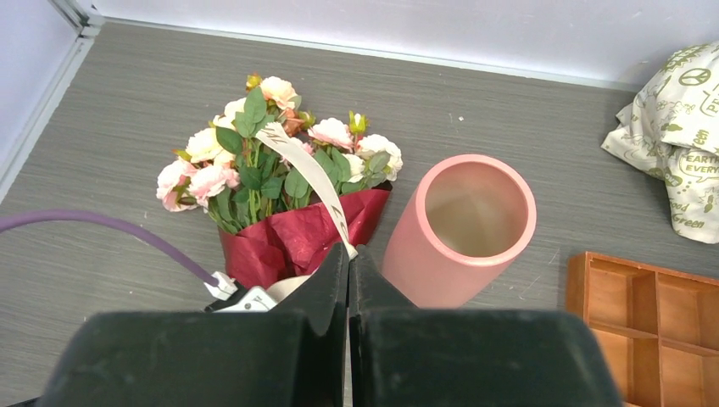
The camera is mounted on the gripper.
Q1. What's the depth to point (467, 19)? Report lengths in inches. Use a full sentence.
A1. The camera depth at point (467, 19) is 23.1 in.

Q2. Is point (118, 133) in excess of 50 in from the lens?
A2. No

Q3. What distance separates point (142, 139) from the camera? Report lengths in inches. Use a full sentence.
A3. Point (142, 139) appears at a camera distance of 24.4 in.

